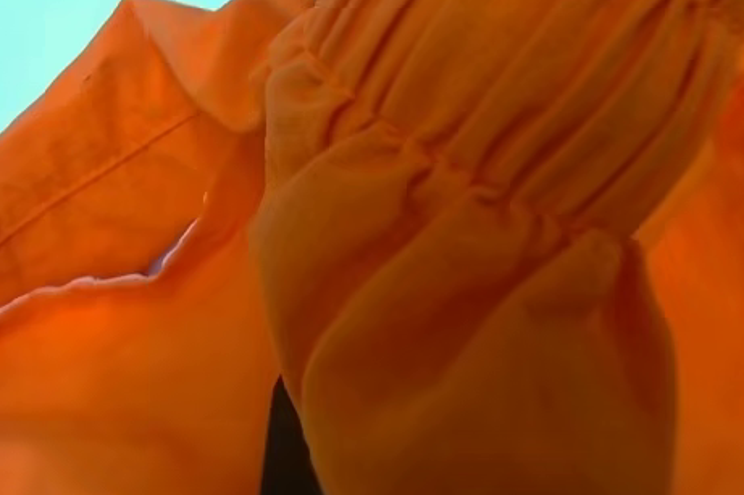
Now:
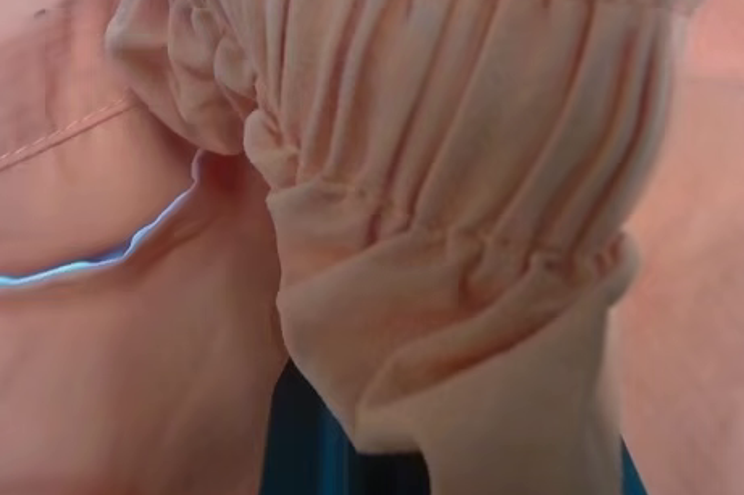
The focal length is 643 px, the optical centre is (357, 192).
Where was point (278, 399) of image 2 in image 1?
on the gripper
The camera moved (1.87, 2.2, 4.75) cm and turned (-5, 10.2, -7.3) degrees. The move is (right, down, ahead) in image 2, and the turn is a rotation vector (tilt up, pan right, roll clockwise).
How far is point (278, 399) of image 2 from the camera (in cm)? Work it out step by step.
Match in image 1: it moves with the camera, so can't triangulate
Depth: about 7.1 cm
